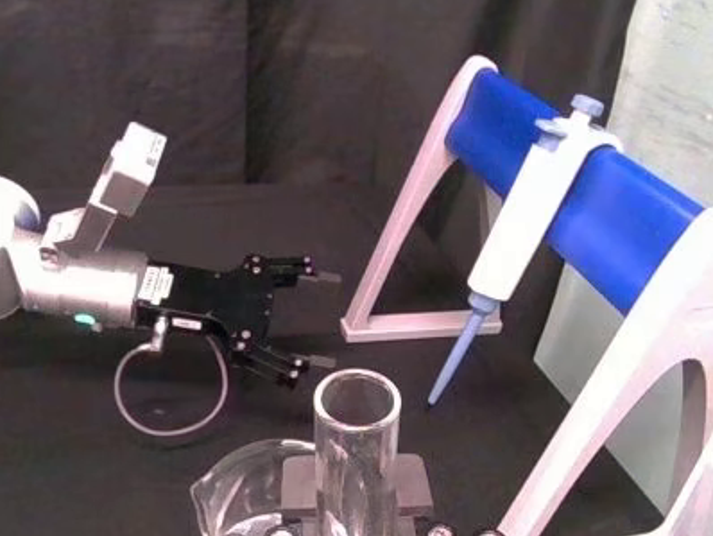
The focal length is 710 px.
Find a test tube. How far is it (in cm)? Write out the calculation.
Location: (355, 402)
Edges: (317, 495), (395, 495)
Apparent size = 395 − 317 = 78 px
Physical size ≈ 1.6 cm
Depth = focal length × physical size / apparent size = 710 × 1.6 / 78 = 14.6 cm
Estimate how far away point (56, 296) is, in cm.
49.8
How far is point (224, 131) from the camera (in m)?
0.93
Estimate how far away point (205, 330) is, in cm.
51.9
